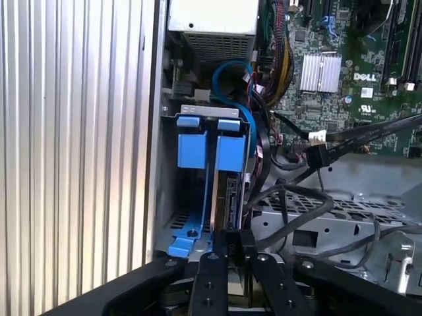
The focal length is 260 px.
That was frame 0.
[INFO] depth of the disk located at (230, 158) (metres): 0.199
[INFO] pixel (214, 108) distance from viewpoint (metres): 0.196
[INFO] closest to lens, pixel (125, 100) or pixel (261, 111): pixel (261, 111)
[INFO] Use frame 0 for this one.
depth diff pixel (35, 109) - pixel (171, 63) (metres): 0.167
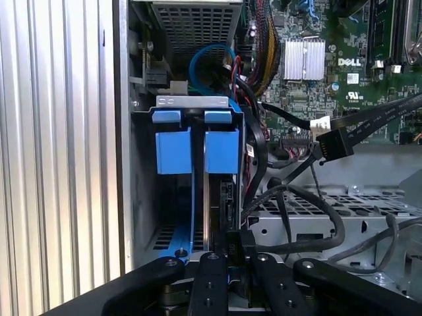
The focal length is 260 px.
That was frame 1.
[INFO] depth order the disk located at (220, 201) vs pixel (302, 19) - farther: pixel (302, 19)
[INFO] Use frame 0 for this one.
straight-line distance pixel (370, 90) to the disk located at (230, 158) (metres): 0.224
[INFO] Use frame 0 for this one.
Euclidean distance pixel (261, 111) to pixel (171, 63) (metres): 0.097
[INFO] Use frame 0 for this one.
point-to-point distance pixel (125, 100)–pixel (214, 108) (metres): 0.208
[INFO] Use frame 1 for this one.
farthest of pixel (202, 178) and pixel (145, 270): pixel (202, 178)
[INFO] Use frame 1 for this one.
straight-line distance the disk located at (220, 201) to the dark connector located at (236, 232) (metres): 0.023
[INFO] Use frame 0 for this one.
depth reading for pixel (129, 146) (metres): 0.367
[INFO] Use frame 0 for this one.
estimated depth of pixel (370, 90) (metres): 0.309
